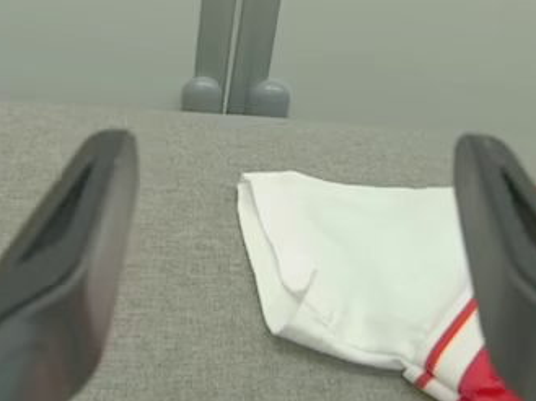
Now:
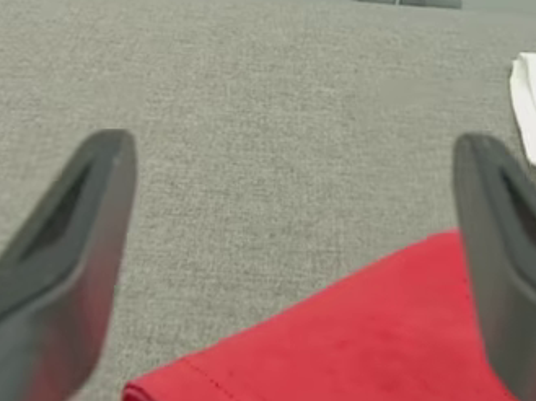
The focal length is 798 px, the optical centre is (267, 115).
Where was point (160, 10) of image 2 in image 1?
out of view
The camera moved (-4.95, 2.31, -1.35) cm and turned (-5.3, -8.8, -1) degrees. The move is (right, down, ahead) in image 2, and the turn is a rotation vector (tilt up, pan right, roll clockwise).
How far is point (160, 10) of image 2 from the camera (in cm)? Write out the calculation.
Same point in image 1: out of view, so can't triangulate
Depth ≈ 43.4 cm
